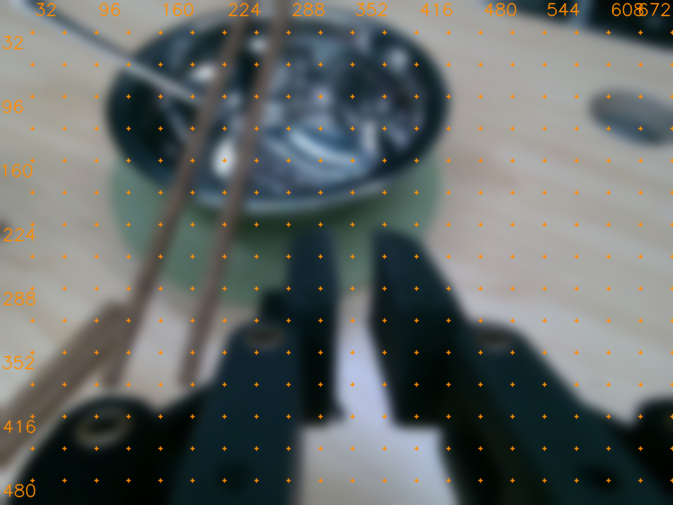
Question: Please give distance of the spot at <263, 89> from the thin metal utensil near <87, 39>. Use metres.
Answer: 0.076 m

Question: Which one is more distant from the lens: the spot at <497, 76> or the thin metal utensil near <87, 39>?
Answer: The spot at <497, 76>

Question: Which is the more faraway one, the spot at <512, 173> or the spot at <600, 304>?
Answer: The spot at <512, 173>

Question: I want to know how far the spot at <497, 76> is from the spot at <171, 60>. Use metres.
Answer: 0.195 m

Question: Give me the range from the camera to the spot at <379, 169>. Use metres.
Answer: 0.159 m

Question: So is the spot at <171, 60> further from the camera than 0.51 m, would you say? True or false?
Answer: False

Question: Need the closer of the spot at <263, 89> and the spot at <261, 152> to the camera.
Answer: The spot at <263, 89>

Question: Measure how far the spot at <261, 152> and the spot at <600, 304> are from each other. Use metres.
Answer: 0.165 m

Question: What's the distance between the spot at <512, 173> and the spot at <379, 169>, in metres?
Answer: 0.107 m

